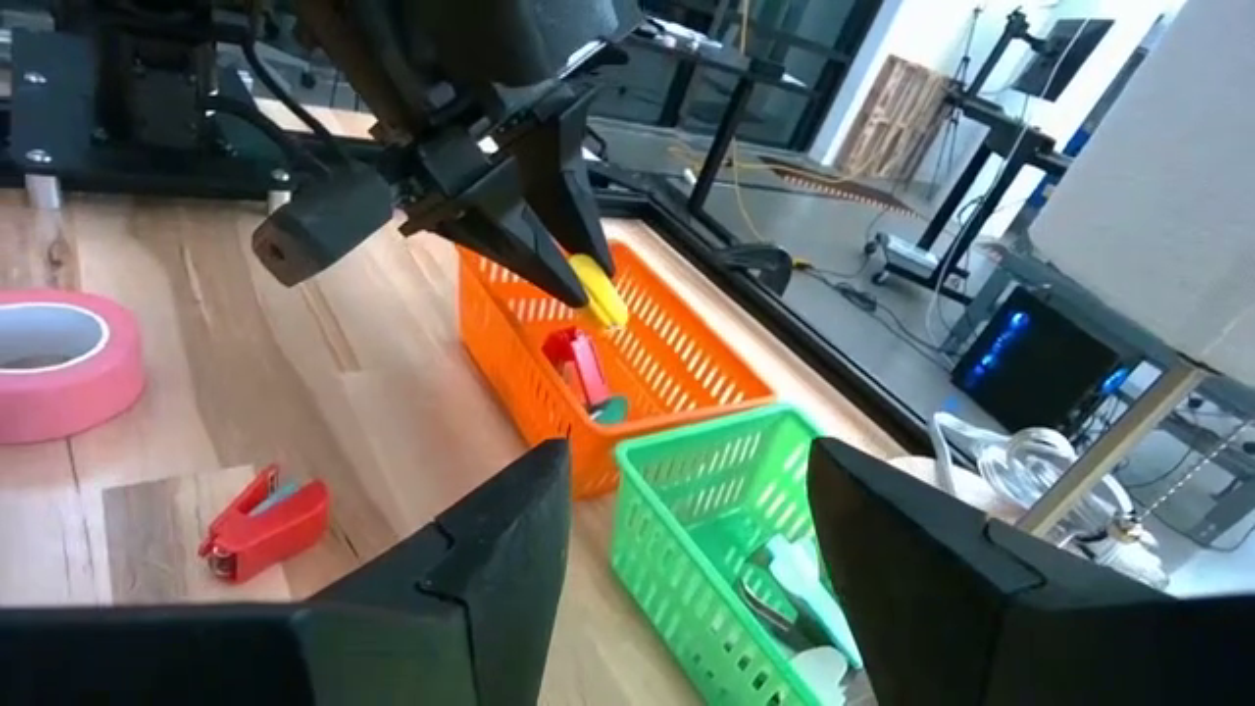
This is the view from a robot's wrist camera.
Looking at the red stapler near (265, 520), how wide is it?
I'd put it at 2.7 centimeters.
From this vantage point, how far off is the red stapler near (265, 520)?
That's 20.8 centimeters.
